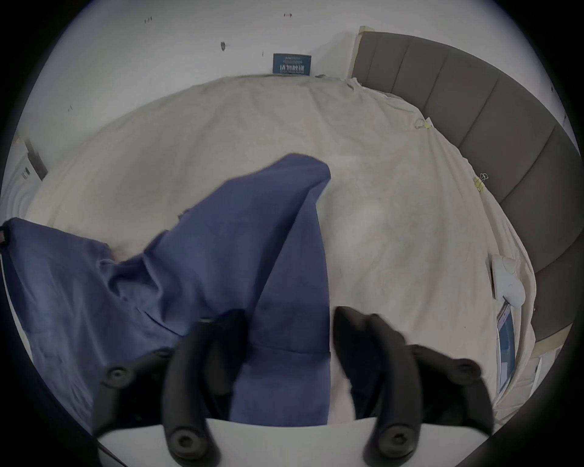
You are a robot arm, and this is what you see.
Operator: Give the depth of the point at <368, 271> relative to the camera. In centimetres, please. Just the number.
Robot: 12.8
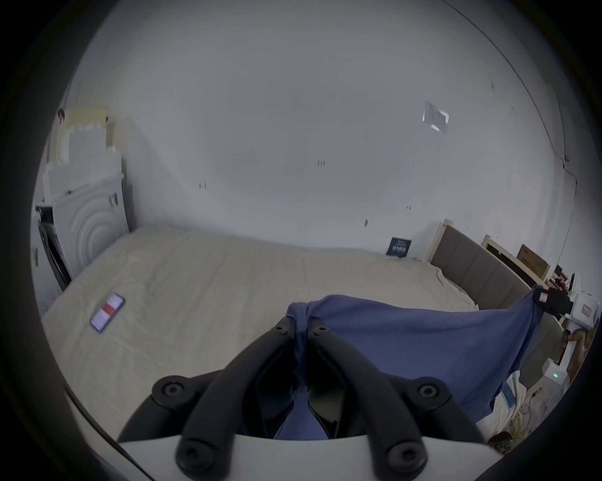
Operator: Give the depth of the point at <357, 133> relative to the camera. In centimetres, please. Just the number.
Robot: 80.2
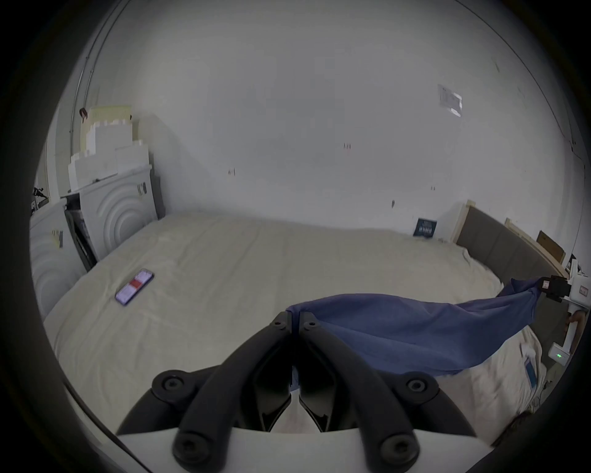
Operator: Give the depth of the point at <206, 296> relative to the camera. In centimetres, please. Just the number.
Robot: 44.6
